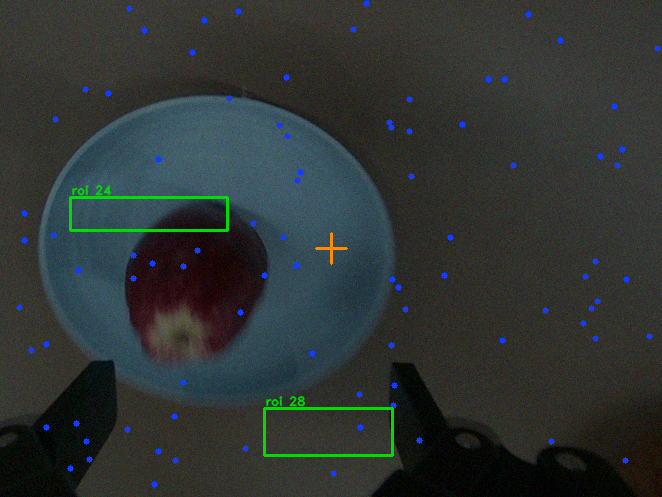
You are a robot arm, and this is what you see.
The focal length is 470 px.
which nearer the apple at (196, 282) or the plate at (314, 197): apple
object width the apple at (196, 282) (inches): 3
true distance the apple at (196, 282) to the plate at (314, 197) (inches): 4
